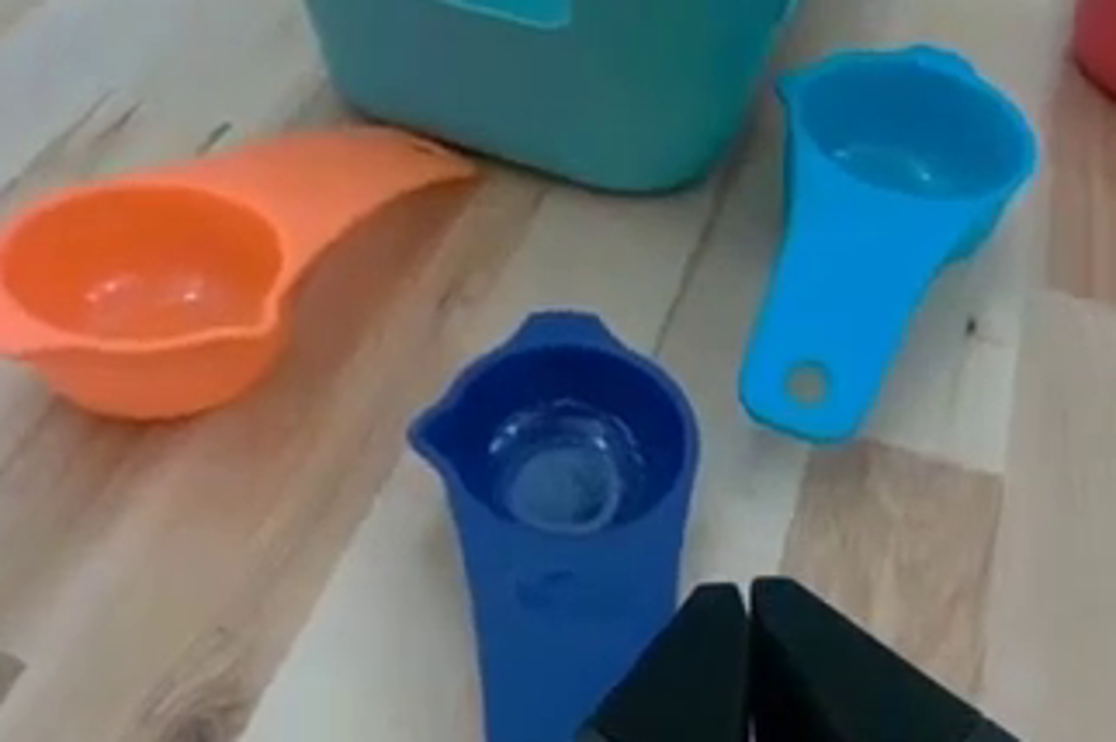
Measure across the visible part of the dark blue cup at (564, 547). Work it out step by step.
Actual span ≈ 4.4 cm
Edge pixels: (465, 570), (684, 520)
Span in the image = sqrt((684 - 465)^2 + (570 - 520)^2) = 225 px
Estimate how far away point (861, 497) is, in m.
0.258
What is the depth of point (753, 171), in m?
0.330
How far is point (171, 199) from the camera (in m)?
0.255
